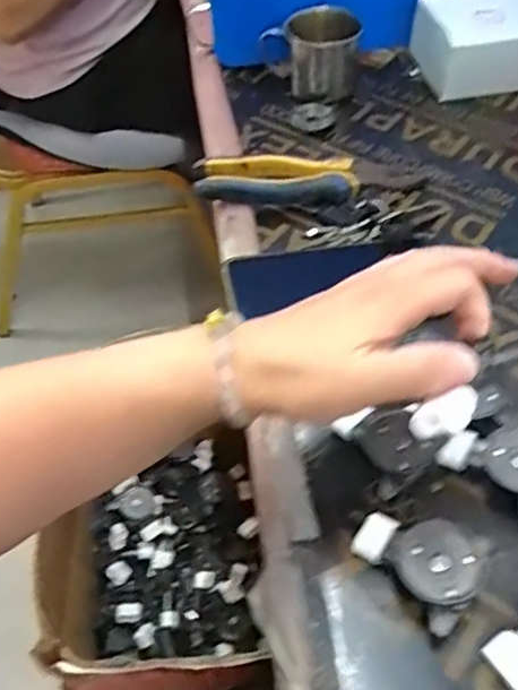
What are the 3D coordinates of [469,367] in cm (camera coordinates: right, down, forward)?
(9.6, 1.0, 29.9)

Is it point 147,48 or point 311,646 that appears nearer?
point 311,646

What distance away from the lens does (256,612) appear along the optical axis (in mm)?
367

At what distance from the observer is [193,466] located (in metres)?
0.844

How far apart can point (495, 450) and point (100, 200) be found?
1.376 metres

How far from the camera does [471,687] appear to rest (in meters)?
0.337

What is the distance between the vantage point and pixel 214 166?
0.557 m

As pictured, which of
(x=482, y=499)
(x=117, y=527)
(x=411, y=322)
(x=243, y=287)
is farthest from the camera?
(x=117, y=527)

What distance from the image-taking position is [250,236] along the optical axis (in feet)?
1.765

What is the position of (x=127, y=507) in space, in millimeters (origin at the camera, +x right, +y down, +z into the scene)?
(-157, 193, 787)

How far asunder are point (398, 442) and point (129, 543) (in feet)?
1.661

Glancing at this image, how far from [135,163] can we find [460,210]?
0.691m

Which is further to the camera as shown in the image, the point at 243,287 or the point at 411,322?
the point at 243,287

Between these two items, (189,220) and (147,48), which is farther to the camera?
(189,220)

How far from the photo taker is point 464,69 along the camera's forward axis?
0.628 meters

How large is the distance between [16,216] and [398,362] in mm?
1078

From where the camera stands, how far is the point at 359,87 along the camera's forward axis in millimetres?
663

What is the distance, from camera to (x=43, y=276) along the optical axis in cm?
158.7

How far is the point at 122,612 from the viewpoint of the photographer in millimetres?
768

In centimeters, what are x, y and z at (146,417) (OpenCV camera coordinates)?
(-6.0, 3.9, 35.0)

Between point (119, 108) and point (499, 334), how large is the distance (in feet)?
2.854

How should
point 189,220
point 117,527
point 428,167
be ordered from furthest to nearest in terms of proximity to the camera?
point 189,220 → point 117,527 → point 428,167
